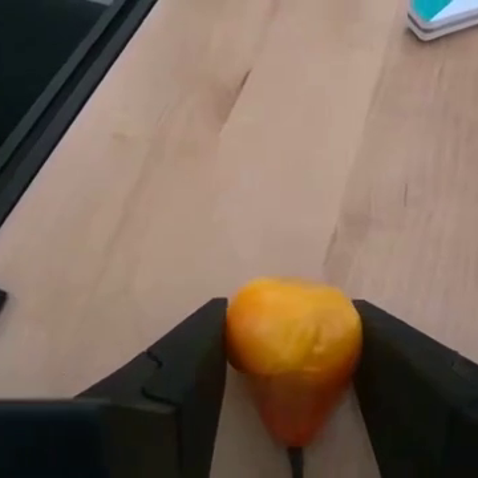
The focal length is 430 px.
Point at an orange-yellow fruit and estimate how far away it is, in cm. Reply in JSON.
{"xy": [292, 319], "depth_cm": 9.1}
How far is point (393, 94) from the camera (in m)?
0.15
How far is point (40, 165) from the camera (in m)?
0.15
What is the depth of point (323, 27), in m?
0.17
